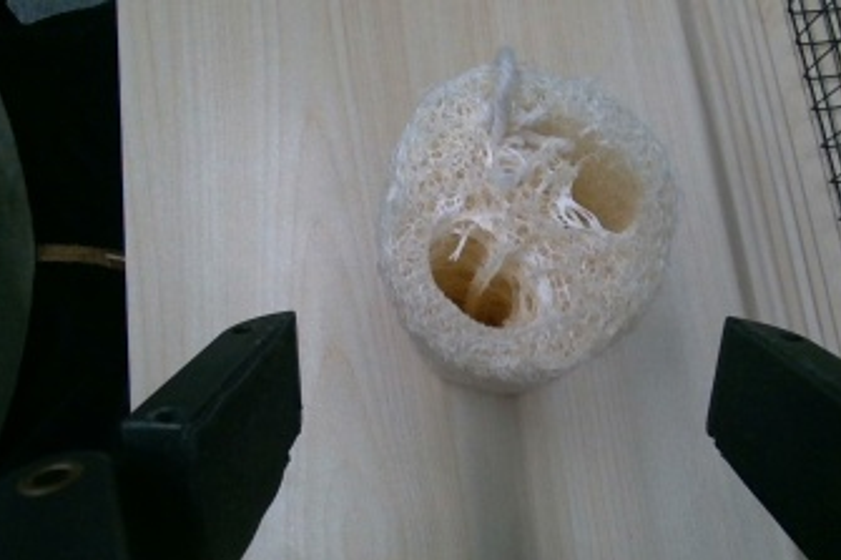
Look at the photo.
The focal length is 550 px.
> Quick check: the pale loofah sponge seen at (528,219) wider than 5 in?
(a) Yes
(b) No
(b)
